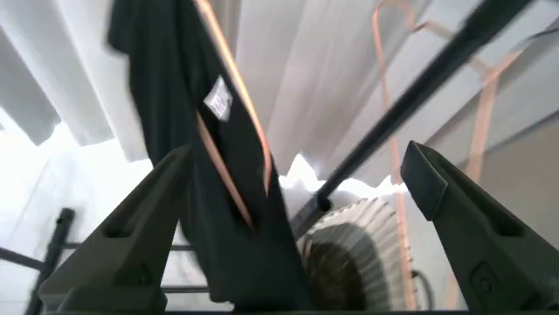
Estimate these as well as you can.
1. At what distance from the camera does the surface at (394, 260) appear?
roughly 766 millimeters
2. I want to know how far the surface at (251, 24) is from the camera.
roughly 617 millimeters
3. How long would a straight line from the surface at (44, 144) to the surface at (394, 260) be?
roughly 1285 millimeters
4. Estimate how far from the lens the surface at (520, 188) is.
roughly 1025 millimeters
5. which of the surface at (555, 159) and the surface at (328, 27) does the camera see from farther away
the surface at (555, 159)
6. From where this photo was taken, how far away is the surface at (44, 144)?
roughly 1053 millimeters
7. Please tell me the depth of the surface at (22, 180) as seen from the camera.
roughly 985 millimeters
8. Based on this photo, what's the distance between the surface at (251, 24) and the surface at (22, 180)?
roughly 1001 millimeters
